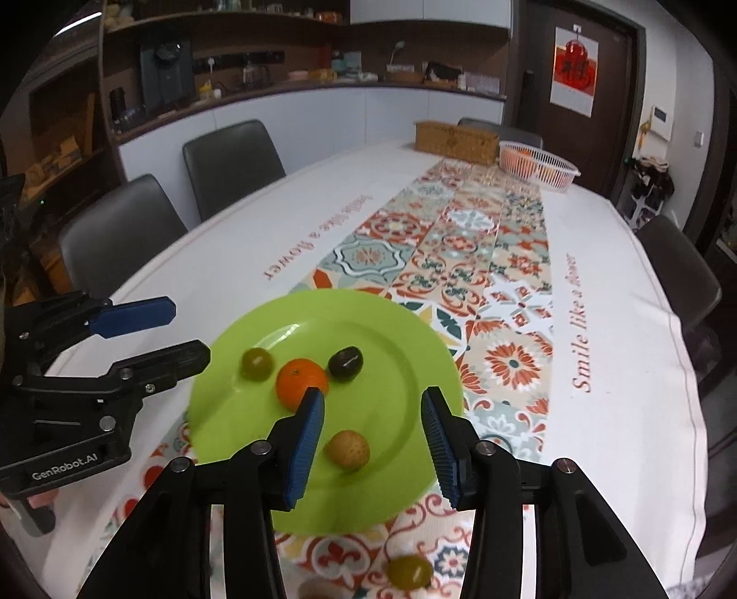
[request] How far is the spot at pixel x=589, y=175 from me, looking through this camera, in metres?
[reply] 1.475
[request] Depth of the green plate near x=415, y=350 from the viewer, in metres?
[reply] 0.237
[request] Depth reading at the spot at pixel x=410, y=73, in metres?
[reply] 1.340
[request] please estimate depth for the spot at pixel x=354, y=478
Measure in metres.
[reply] 0.170
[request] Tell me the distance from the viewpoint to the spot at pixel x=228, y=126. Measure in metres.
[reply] 0.774
